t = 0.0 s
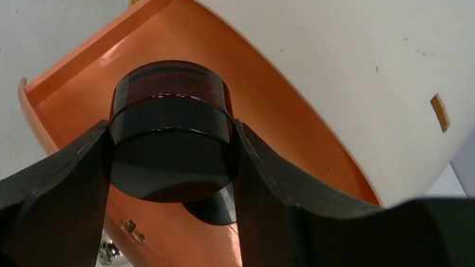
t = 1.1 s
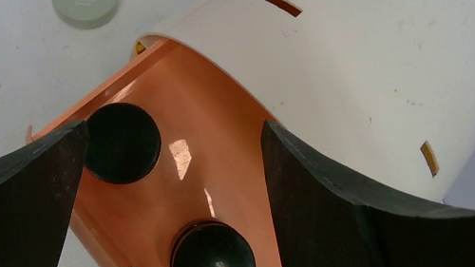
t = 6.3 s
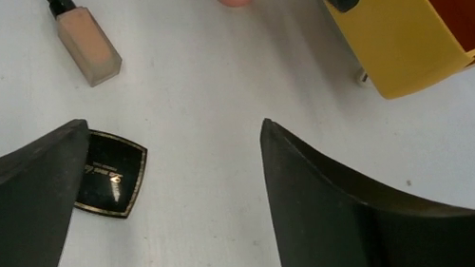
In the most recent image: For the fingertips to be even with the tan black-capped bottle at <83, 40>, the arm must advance 0.165 metres.
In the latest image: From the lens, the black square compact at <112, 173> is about 0.311 metres away.
